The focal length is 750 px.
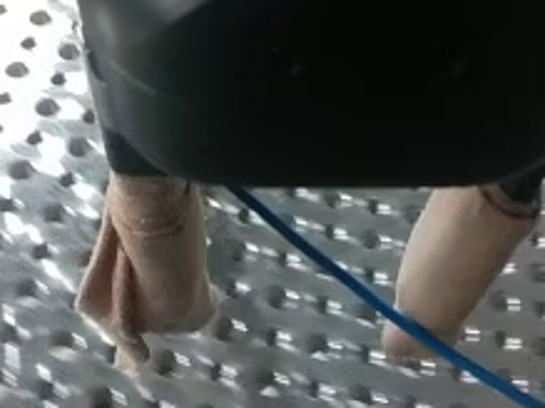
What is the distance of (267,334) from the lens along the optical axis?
0.712 feet

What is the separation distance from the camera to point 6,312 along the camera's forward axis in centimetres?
20.5

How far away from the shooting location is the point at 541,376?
224 mm

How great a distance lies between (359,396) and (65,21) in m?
0.172

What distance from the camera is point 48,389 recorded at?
0.636 ft

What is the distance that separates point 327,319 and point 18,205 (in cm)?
9.9

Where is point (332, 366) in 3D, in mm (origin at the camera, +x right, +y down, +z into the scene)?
(17, 47, 213)

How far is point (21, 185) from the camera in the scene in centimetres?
23.3

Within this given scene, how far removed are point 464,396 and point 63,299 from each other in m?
0.118

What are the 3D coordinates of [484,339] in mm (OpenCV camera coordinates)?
(64, 41, 229)

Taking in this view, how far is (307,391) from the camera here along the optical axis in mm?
207

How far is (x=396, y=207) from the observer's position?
25.5 cm

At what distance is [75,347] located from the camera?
7.98 inches

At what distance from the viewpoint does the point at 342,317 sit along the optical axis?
0.224 meters

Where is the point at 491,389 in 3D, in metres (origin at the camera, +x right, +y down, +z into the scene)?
(0.064, 0.054, 0.217)
